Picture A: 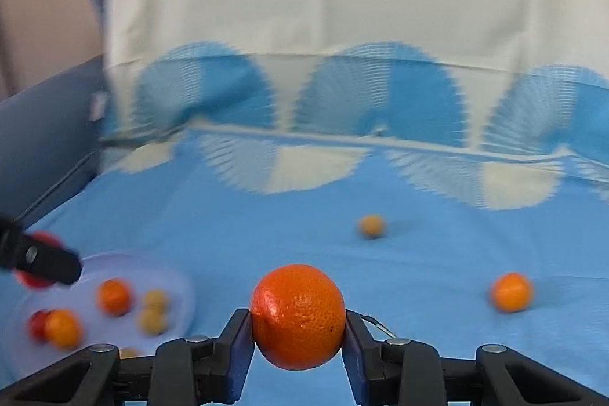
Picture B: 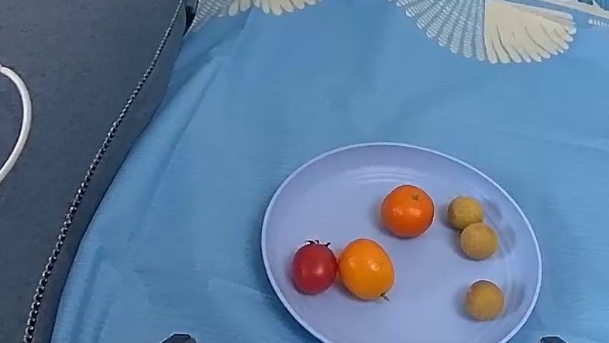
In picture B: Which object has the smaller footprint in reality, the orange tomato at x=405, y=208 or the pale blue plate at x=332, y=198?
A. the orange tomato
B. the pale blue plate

A.

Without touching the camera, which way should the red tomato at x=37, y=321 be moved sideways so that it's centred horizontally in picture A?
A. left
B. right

B.

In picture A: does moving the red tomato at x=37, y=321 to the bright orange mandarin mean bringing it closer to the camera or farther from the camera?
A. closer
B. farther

A.

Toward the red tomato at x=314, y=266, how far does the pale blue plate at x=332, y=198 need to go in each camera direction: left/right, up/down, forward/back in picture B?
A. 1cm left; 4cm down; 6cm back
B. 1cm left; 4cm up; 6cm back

A.

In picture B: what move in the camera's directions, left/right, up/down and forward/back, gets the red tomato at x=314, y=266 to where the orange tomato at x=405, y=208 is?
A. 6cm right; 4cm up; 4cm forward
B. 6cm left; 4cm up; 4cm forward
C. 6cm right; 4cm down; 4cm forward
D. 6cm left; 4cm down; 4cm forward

A.

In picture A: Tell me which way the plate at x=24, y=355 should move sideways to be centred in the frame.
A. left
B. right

B.

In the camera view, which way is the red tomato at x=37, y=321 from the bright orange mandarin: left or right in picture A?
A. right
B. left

B.

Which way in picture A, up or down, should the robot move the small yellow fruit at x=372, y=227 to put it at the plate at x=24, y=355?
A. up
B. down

B.

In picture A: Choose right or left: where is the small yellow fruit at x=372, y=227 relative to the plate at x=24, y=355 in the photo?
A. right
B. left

A.

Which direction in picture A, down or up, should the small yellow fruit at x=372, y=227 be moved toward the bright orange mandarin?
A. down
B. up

A.

